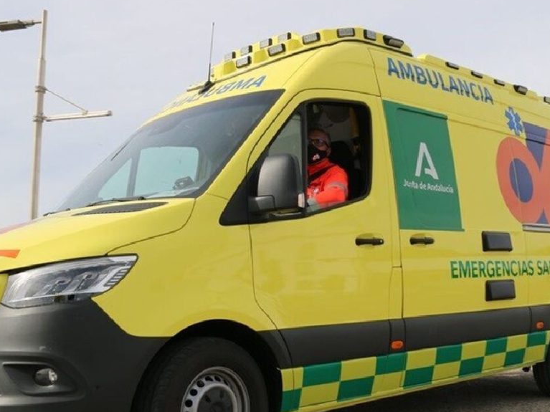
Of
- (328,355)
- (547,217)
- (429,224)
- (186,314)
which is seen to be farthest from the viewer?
(547,217)

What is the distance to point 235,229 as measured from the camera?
3.89 meters

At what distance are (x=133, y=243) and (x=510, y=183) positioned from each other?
388cm

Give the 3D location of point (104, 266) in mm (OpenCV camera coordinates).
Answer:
(-824, 291, 3376)

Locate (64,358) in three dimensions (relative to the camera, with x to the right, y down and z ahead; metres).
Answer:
(-0.98, 0.71, 3.23)

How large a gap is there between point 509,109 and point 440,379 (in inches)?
107

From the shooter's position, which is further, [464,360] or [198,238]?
[464,360]

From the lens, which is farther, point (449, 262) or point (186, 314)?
point (449, 262)

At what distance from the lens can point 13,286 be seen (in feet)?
10.8

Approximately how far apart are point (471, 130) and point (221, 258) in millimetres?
2974

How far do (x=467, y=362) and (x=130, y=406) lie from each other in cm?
297

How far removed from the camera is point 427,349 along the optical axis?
16.4 ft

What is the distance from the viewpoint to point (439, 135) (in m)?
5.47

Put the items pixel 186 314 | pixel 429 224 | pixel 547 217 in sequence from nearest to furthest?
pixel 186 314
pixel 429 224
pixel 547 217

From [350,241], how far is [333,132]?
844mm

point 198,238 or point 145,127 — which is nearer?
point 198,238

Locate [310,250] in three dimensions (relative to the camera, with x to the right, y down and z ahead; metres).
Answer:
(0.21, 0.27, 4.22)

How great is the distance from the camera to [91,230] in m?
3.49

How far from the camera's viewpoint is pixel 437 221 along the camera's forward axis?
5195 mm

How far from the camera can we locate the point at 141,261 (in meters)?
3.47

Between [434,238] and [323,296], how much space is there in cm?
125

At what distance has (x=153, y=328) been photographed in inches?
136

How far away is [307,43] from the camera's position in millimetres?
4889
